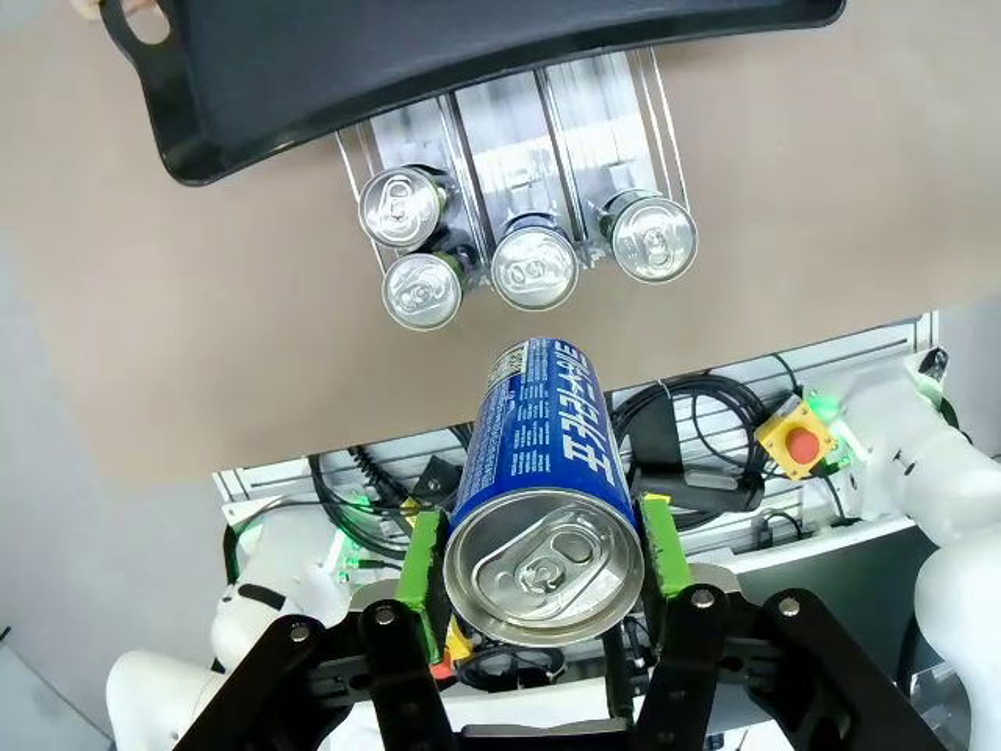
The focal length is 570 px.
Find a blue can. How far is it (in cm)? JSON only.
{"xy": [543, 554], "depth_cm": 13.0}
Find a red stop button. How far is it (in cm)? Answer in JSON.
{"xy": [801, 441], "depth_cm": 57.3}
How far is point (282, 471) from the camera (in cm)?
74.0
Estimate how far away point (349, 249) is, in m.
0.476
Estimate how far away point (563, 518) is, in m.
0.128
